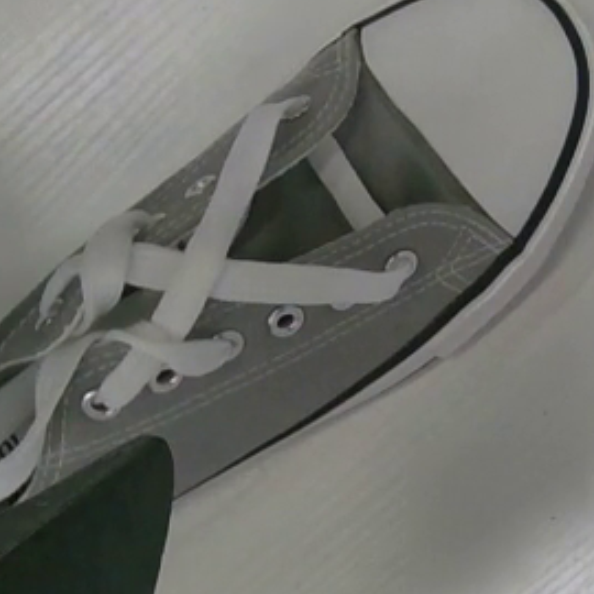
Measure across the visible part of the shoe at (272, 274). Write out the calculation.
Real size ≈ 8.2 cm
Opposite edges: (185, 165), (370, 397)
Size in the image = √((370 − 185)² + (397 − 165)²) = 297 px
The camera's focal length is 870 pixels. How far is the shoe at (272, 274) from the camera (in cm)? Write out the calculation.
Depth = focal length × real size ÷ size in the image = 870 × 8.2 ÷ 297 = 24.0 cm
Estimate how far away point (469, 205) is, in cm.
22.6
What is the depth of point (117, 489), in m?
0.120
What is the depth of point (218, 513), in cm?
27.5
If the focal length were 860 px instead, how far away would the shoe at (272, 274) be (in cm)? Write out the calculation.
Depth = focal length × real size ÷ size in the image = 860 × 8.2 ÷ 297 = 23.7 cm
